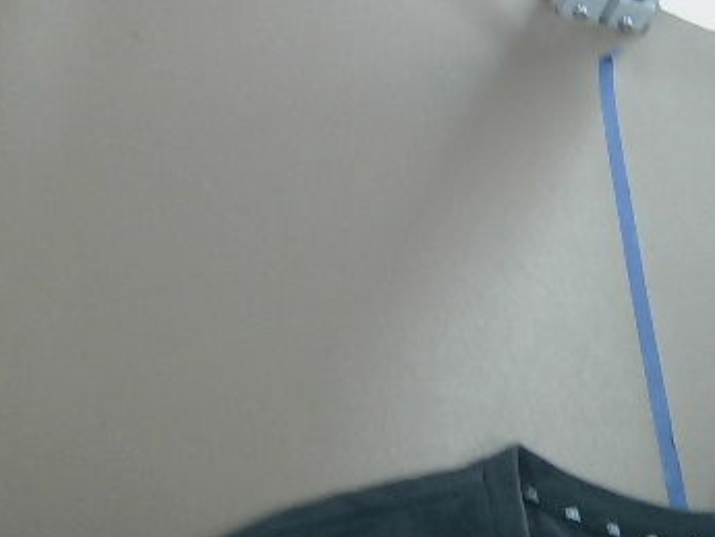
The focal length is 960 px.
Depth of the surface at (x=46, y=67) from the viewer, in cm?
51.2 cm
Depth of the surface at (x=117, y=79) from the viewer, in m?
0.517 m
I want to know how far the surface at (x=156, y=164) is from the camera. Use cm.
49.3 cm
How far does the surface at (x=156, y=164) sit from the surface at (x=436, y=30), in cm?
20.1 cm
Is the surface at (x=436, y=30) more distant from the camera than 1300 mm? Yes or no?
No
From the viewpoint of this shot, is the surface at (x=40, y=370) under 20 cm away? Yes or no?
No
